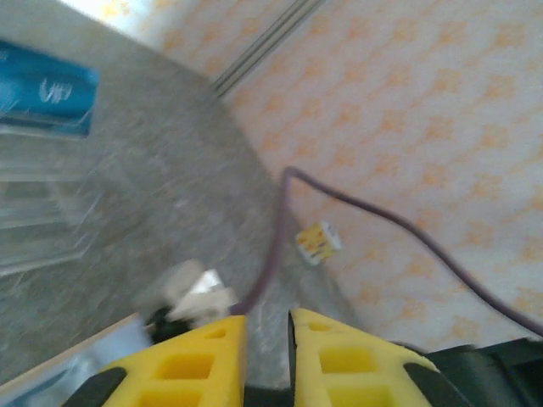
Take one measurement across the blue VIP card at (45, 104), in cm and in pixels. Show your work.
Real size ≈ 5.5 cm
Opposite edges: (44, 134), (49, 56)
Apparent size = √((49 - 44)² + (134 - 56)²) = 78 px
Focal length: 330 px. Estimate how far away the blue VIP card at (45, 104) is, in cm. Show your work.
Depth = focal length · real size / apparent size = 330 · 5.5 / 78 = 23.3 cm
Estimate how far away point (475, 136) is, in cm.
63.7
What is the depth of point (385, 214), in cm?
70.7
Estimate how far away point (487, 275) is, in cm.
63.0
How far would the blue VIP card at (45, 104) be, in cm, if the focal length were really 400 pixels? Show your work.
Depth = focal length · real size / apparent size = 400 · 5.5 / 78 = 28.2 cm
